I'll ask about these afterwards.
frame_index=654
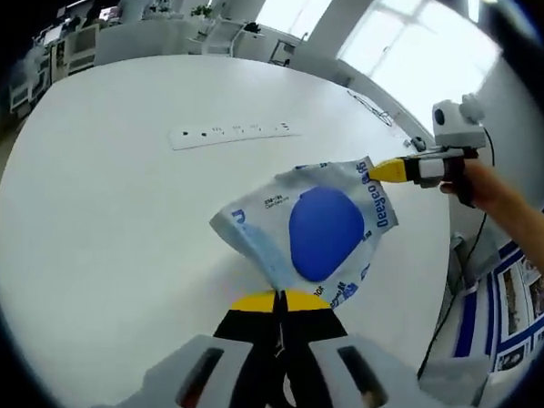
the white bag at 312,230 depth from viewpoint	0.149 metres
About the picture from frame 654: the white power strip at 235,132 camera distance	0.336 metres
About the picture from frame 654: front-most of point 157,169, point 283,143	Point 157,169
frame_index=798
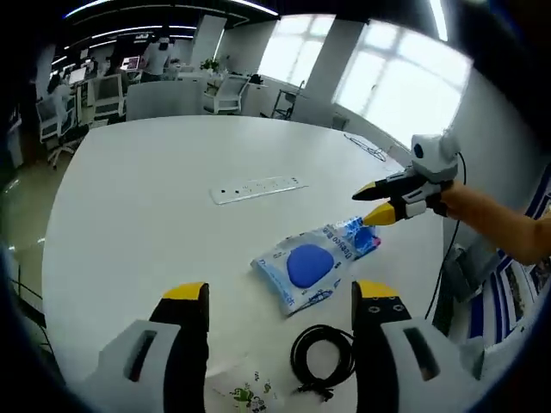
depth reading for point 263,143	0.690 metres
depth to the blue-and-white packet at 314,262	0.327 metres
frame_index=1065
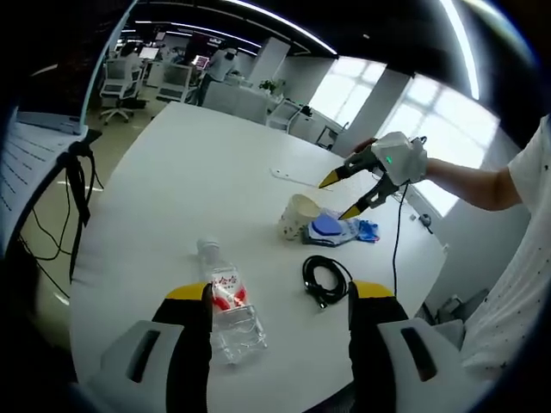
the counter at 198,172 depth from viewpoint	0.410 metres
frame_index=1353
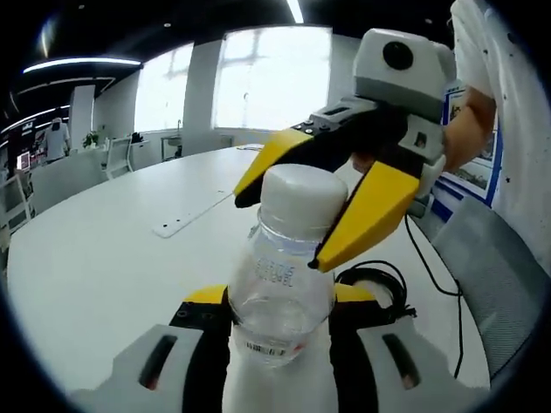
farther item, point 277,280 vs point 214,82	Point 214,82
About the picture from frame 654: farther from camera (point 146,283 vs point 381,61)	Point 381,61
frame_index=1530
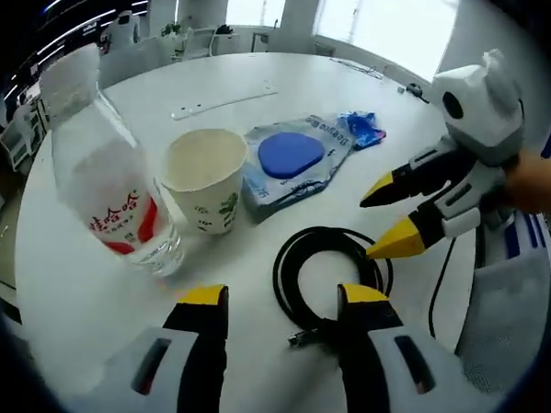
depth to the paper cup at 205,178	0.158 metres
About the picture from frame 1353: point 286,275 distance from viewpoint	0.069 metres
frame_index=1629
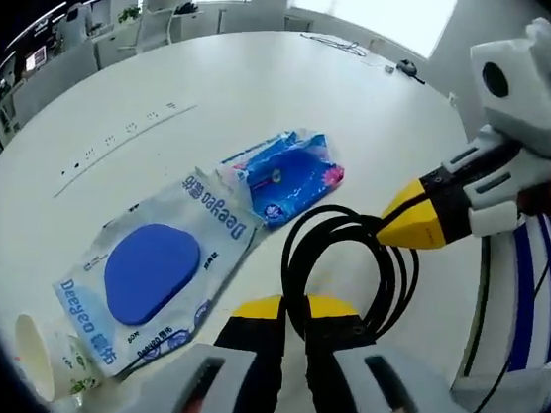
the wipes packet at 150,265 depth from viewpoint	0.156 metres
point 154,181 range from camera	0.218 metres
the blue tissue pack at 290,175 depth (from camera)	0.240 metres
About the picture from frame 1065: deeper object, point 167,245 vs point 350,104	Point 350,104
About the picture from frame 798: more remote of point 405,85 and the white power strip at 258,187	Point 405,85
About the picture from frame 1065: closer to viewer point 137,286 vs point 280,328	Point 137,286
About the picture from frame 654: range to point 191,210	0.217 metres
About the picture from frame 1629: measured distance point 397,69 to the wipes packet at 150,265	1.535 metres
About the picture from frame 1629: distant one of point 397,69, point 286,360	Point 397,69
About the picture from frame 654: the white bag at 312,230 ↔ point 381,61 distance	2.694 metres
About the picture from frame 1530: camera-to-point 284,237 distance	0.189 metres
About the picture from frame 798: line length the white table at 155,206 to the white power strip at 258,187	0.259 metres
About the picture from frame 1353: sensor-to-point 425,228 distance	1.577 metres
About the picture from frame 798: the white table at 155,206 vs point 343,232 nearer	The white table at 155,206
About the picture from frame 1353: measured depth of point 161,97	2.682 metres
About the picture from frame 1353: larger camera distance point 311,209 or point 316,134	Point 316,134
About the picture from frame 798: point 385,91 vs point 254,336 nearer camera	Point 254,336
